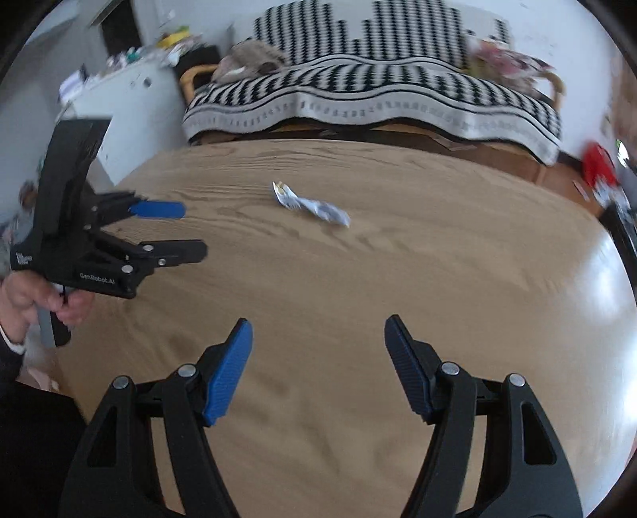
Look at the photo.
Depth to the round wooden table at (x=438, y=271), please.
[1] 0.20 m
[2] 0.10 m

[1]

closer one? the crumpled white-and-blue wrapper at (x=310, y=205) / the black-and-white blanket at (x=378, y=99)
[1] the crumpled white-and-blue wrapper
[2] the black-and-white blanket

[1]

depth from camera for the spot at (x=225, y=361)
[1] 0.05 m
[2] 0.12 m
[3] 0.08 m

[3]

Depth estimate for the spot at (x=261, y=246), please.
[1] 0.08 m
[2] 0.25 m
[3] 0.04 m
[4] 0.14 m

[2]

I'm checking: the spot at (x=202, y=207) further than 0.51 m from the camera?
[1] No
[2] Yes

[1]

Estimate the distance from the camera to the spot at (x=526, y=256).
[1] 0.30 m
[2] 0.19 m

[2]

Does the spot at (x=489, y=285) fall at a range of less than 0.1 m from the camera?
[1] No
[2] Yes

[1]

